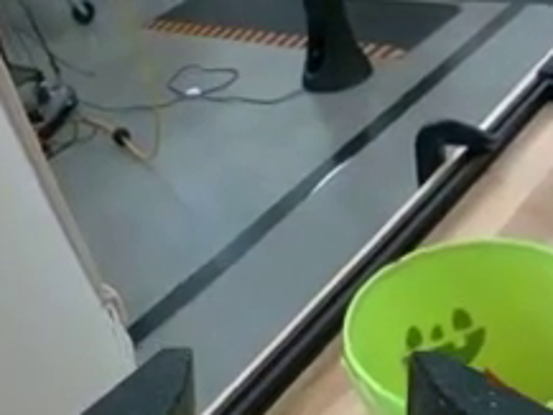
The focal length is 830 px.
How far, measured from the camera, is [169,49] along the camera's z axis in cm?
364.2

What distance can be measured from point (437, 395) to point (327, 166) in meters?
2.455

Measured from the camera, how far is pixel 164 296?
2140 millimetres

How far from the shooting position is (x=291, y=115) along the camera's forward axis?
2.870 metres

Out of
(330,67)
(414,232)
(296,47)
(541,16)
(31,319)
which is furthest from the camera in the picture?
(296,47)

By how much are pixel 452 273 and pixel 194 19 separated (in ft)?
11.557

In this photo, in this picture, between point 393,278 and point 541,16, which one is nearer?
point 393,278

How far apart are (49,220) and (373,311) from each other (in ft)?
0.998

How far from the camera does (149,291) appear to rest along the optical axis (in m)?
2.175

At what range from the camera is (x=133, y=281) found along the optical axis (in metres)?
2.225

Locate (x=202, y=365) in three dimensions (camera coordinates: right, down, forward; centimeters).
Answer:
(-17.2, 36.5, 188.5)

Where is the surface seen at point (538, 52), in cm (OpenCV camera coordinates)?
(89.7, -53.2, 291.2)

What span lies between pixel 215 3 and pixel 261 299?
2300mm

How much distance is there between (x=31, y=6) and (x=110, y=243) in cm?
229.4

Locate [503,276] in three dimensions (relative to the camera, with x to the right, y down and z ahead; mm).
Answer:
(138, 43, 513)

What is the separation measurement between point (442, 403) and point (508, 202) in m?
0.671

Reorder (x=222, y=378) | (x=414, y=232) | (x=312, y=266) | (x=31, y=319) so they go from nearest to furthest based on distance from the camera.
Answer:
1. (x=31, y=319)
2. (x=414, y=232)
3. (x=222, y=378)
4. (x=312, y=266)

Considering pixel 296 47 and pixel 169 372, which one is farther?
pixel 296 47

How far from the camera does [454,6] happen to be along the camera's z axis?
3.394 m

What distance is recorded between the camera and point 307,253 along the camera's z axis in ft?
7.157

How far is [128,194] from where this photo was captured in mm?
2643

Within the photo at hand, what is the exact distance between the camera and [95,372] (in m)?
0.231

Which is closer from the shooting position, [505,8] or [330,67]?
[330,67]
